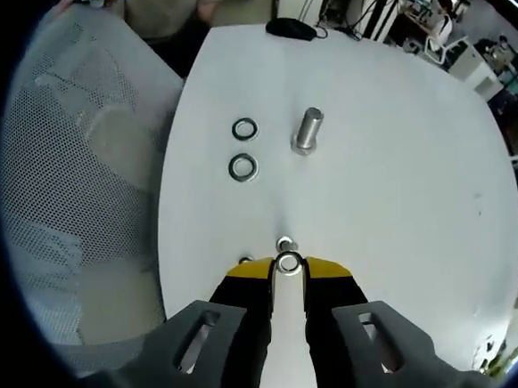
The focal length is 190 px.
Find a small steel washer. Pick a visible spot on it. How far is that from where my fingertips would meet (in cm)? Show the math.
Where the fingertips would meet: pixel (296, 252), depth: about 12.8 cm
Small steel washer: pixel (242, 121), depth: about 24.6 cm
Forward = object depth - fingertip depth = 24.6 - 12.8 = 11.8 cm
Right of the fingertips: about -6.3 cm
Down from the fingertips: about -12.9 cm
Straight-line distance = sqrt(forward^2 + right^2 + down^2) = sqrt(11.8^2 + (-6.3)^2 + (-12.9)^2) = 18.6 cm
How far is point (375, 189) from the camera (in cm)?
23.2
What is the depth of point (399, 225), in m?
0.218
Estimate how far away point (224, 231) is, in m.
0.199
